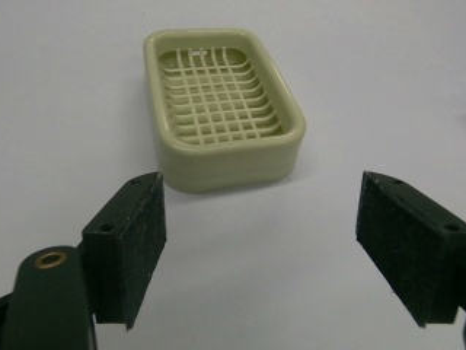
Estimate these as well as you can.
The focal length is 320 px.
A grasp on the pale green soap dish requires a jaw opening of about eighty-four millimetres.
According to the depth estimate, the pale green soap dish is one hundred ninety-nine millimetres from the camera.
